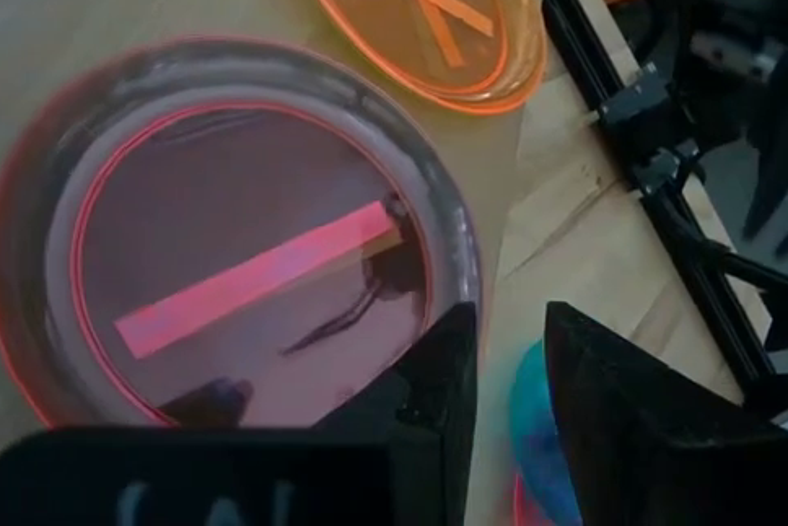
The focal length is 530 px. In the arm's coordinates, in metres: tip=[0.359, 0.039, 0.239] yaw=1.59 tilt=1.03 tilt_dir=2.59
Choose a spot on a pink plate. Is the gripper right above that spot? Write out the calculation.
Pink plate: pixel (238, 249)
Where the gripper would land: (313, 389)
Error right in the picture ≈ -0.032 m
Error up in the picture ≈ 0.040 m
Picture right, in the arm's axes = (cos(yaw), sin(yaw)) = (cos(1.59), sin(1.59)) = (-0.019, 1.000)
Picture up, in the arm's axes = (-sin(yaw), cos(yaw)) = (-1.000, -0.019)
Move = error right × picture right + error up × picture up = -0.032 × (-0.019, 1.000) + 0.040 × (-1.000, -0.019) = (-0.039, -0.033) m
New position = tip + move = (0.359, 0.039) + (-0.039, -0.033) = (0.320, 0.006) m
Distance to move = √((-0.039)² + (-0.033)²) = 0.051 m
Lined up (within 0.02 m)? 0.051 ≥ 0.02, so no
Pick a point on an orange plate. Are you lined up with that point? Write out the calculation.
Orange plate: pixel (417, 7)
Where the gripper would land: (313, 389)
Error right in the picture ≈ 0.028 m
Error up in the picture ≈ 0.192 m
Picture right, in the arm's axes = (cos(yaw), sin(yaw)) = (cos(1.59), sin(1.59)) = (-0.019, 1.000)
Picture up, in the arm's axes = (-sin(yaw), cos(yaw)) = (-1.000, -0.019)
Move = error right × picture right + error up × picture up = 0.028 × (-0.019, 1.000) + 0.192 × (-1.000, -0.019) = (-0.193, 0.024) m
New position = tip + move = (0.359, 0.039) + (-0.193, 0.024) = (0.166, 0.063) m
Distance to move = √((-0.193)² + 0.024²) = 0.194 m
Lined up (within 0.02 m)? 0.194 ≥ 0.02, so no
